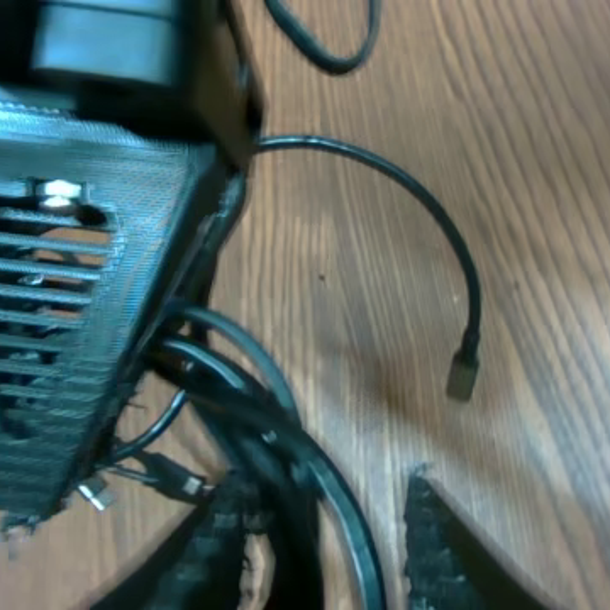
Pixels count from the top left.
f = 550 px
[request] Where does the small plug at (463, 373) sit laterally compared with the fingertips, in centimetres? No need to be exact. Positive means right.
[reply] 7
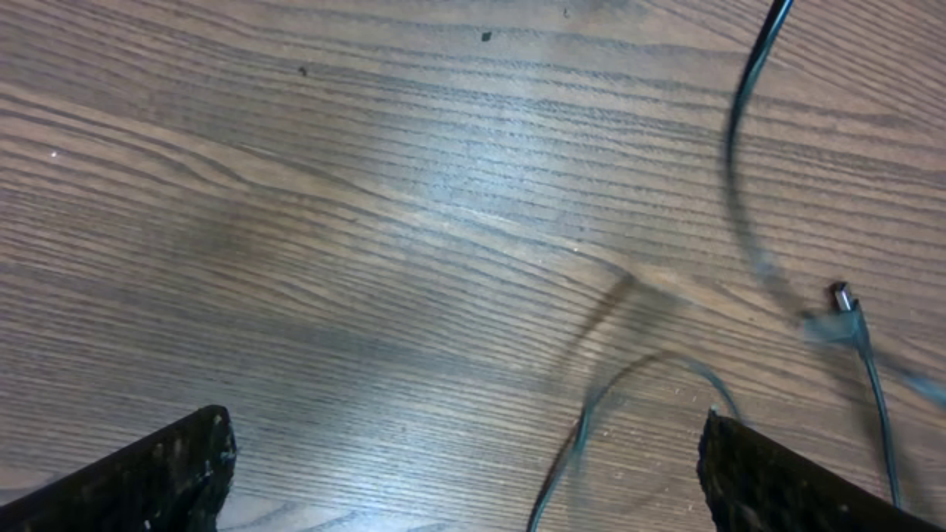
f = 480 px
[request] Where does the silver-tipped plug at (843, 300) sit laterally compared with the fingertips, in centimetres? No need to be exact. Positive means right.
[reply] 21
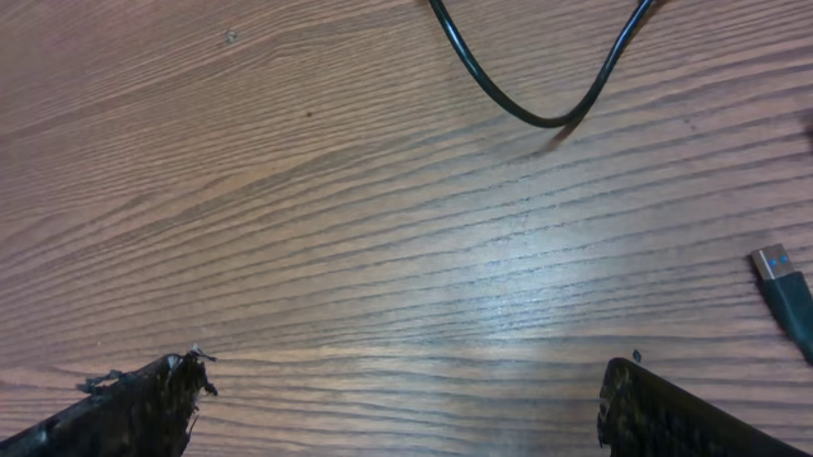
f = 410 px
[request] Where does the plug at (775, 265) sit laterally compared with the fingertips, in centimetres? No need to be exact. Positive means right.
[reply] 15
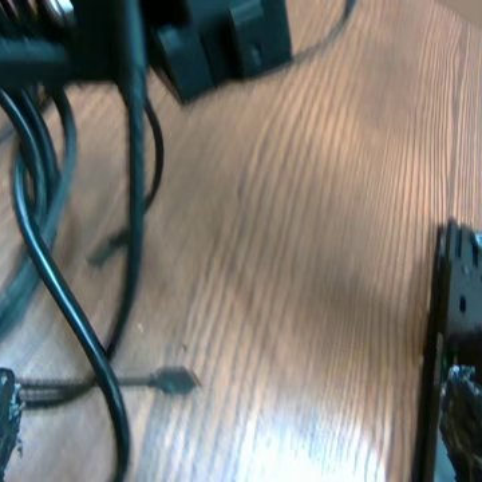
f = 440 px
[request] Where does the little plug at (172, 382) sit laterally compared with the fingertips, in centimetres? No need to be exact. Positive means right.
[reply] -4
